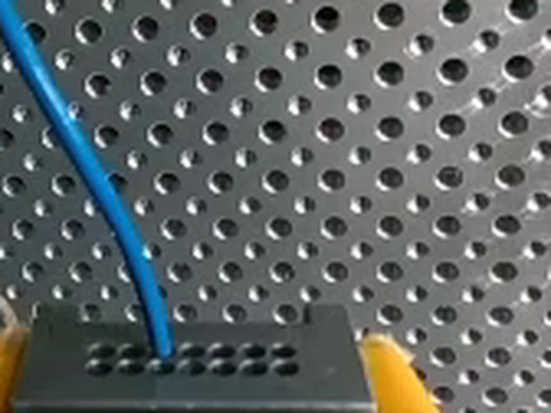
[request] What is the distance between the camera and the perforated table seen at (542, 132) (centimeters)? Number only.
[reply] 34.3
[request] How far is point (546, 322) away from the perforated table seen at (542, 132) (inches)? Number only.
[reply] 3.2
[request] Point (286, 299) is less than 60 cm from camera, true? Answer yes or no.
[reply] yes
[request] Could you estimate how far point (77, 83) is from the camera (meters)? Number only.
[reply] 0.345
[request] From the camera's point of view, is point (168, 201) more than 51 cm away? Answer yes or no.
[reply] no
